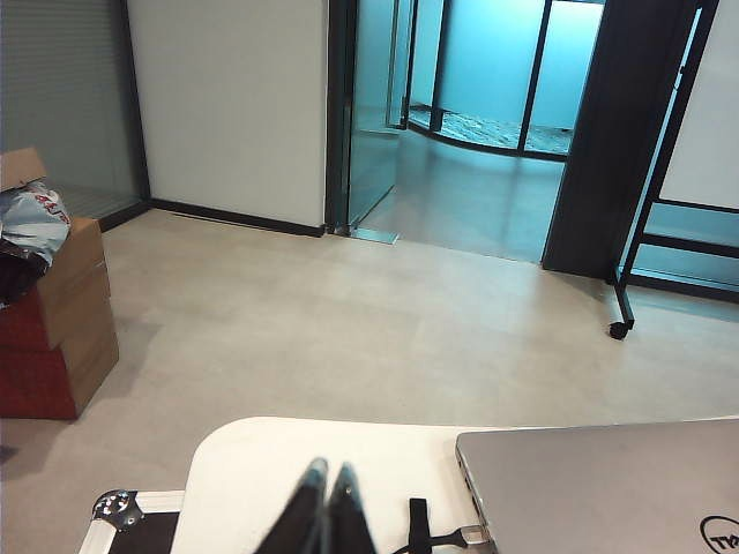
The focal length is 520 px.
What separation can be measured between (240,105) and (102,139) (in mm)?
654

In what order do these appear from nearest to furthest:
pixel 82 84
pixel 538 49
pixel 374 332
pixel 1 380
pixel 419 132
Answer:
pixel 1 380 < pixel 374 332 < pixel 82 84 < pixel 538 49 < pixel 419 132

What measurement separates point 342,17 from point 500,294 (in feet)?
4.344

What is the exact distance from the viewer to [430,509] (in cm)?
38.3

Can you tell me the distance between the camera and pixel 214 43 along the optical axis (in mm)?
2354

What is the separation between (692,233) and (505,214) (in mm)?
1195

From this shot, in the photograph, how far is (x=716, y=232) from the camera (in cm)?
201.8

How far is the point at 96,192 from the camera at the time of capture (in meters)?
2.462

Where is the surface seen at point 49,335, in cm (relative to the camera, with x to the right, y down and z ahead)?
(-77.5, 13.4, 123.8)

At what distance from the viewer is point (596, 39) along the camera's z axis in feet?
6.604

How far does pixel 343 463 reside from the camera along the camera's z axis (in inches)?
16.33

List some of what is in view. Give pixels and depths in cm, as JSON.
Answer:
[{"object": "strap", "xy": [419, 517], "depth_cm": 36.9}, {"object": "table", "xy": [265, 455], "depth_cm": 41.5}]

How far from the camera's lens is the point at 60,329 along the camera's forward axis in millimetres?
1284

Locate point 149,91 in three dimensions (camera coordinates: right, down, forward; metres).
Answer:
(-1.112, -0.905, 2.552)

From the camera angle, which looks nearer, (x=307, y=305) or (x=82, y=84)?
(x=307, y=305)

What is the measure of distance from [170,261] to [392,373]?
3.888 ft

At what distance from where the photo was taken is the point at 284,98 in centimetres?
237.6

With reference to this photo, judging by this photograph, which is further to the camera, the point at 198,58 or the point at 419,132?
the point at 419,132
